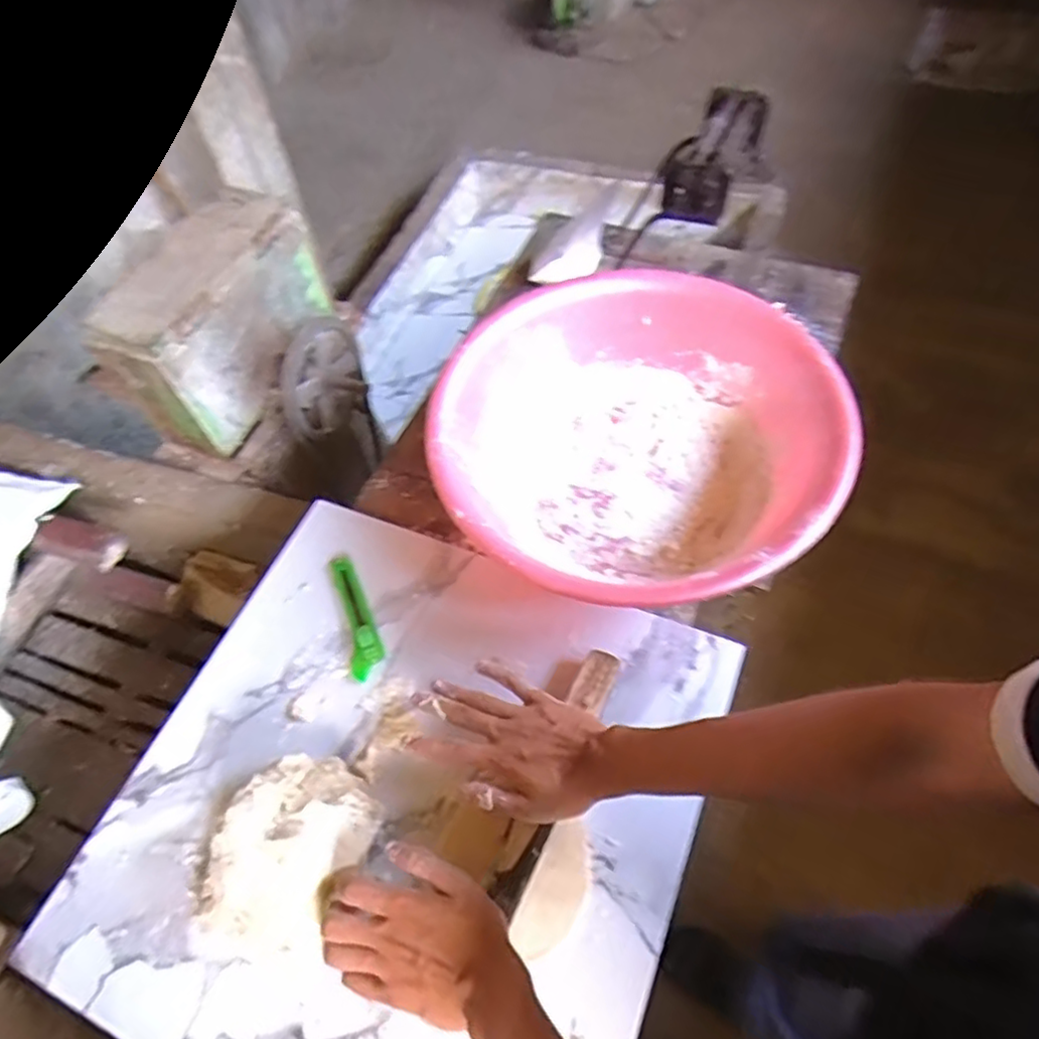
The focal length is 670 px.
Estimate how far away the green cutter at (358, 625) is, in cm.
70.1
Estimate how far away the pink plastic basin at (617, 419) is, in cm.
72.3
